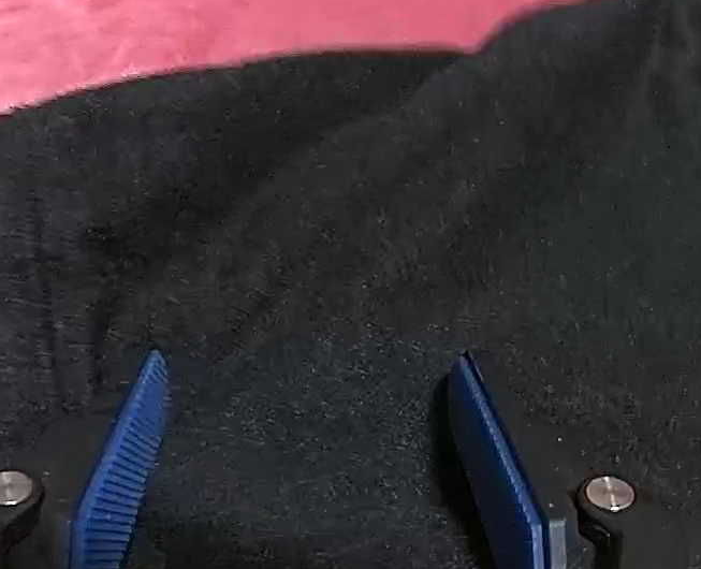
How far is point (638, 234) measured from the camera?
0.158 meters

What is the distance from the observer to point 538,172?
163 millimetres

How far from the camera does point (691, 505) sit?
11.6cm

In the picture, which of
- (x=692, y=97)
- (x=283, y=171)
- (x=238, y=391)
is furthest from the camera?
(x=692, y=97)

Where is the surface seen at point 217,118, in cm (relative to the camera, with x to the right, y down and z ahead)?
(-3.2, -4.0, 15.4)

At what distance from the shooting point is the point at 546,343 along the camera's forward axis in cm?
13.9

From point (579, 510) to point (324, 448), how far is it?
5.4cm

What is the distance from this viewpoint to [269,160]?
156mm

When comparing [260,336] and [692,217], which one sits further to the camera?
[692,217]

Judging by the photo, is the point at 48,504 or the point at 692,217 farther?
the point at 692,217

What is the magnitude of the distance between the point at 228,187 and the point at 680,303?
11.2 cm

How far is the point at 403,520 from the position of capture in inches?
4.34

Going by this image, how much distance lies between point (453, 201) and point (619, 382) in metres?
0.058

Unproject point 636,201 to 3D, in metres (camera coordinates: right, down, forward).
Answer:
(0.076, -0.020, 0.163)

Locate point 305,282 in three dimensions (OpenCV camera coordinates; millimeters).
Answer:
(-10, 0, 140)

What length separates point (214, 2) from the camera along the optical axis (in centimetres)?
24.4

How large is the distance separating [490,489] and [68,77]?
20.3 centimetres

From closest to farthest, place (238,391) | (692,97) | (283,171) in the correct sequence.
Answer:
1. (238,391)
2. (283,171)
3. (692,97)

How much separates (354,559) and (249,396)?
0.038m

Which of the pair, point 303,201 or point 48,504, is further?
point 303,201

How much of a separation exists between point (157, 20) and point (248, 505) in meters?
0.198

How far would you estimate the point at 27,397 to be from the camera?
11.8 centimetres

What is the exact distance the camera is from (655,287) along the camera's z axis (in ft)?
0.488
